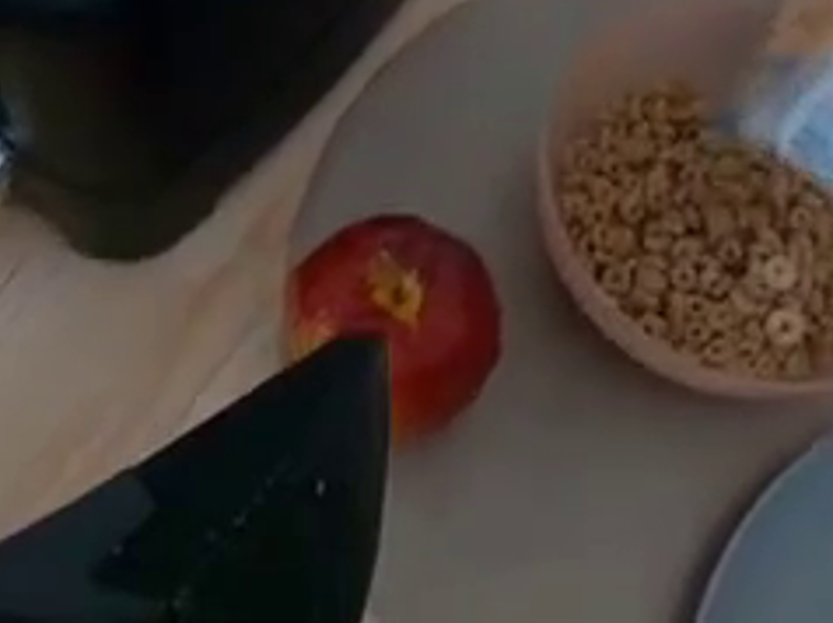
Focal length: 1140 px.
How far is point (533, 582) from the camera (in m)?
0.420
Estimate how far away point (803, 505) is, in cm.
44.5
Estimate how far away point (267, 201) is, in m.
0.461
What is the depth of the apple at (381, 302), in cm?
37.8
